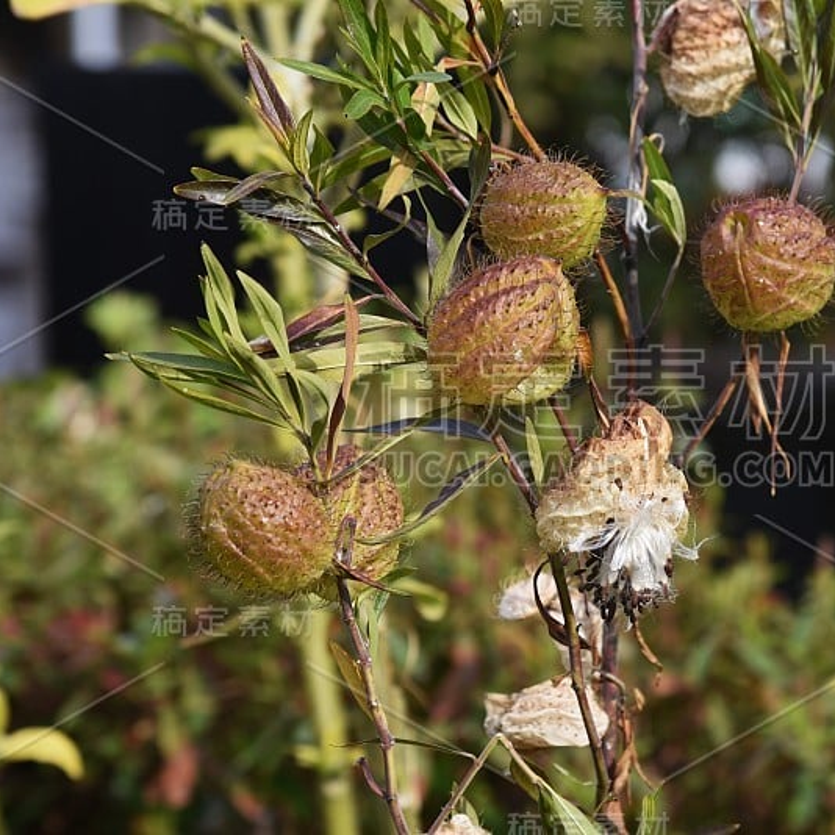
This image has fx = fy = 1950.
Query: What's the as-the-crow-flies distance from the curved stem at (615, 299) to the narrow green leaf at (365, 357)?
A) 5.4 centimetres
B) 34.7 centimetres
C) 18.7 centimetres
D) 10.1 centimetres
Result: D) 10.1 centimetres
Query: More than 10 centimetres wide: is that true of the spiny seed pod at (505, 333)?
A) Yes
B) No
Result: B) No
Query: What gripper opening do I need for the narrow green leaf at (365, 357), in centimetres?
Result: 0.8 centimetres.
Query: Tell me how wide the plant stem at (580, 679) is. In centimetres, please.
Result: 0.5 centimetres.
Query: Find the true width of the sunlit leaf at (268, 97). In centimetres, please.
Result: 0.9 centimetres.
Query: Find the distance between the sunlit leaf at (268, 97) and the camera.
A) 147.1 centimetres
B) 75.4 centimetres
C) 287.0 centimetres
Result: B) 75.4 centimetres
